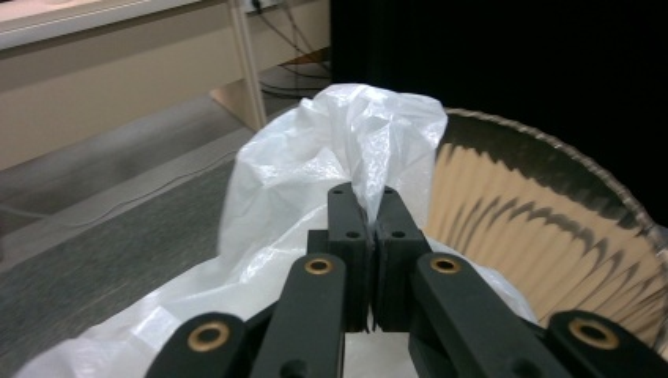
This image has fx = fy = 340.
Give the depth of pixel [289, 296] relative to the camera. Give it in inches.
2.5

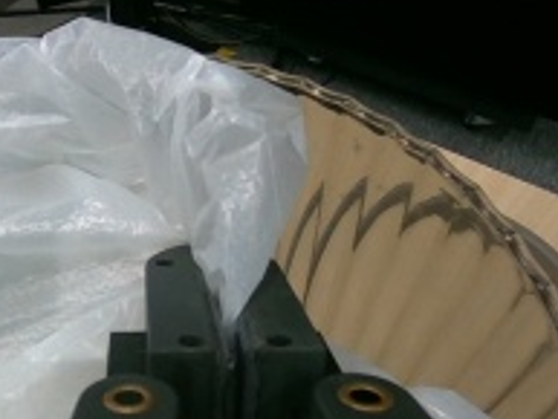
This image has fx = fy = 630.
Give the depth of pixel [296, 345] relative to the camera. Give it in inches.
3.2

